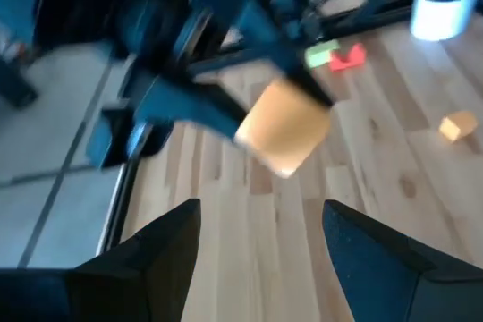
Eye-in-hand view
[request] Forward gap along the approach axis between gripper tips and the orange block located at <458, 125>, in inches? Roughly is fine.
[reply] Approx. 13 inches
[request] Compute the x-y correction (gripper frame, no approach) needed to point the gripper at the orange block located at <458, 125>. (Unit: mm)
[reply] Right: 308 millimetres, then down: 36 millimetres
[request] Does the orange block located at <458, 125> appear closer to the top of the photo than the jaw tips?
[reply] Yes
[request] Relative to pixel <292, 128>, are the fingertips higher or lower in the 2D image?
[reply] Lower
